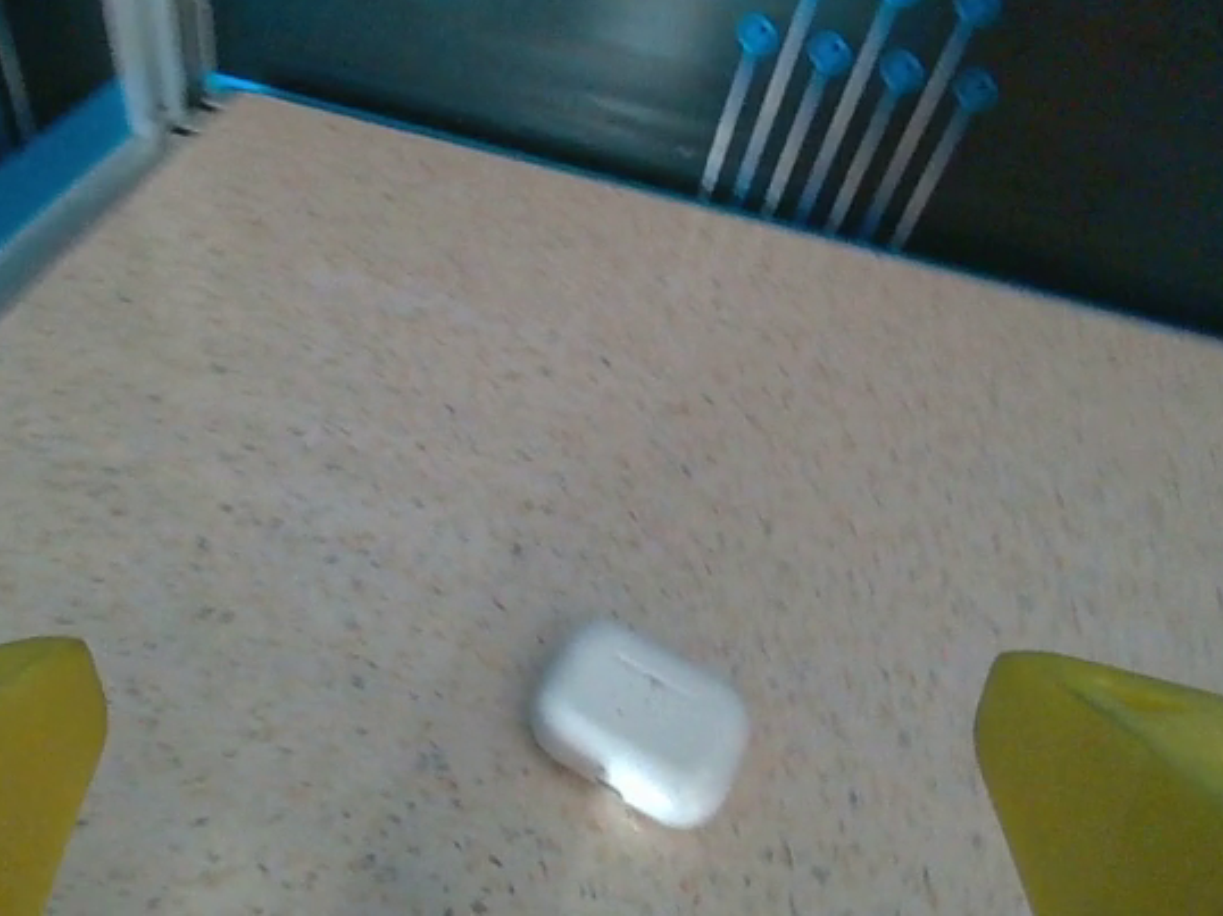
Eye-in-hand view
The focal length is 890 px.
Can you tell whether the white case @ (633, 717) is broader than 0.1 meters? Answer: No.
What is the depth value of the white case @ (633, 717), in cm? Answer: Approximately 24.6 centimeters.
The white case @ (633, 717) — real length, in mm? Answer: Approximately 59 millimeters.
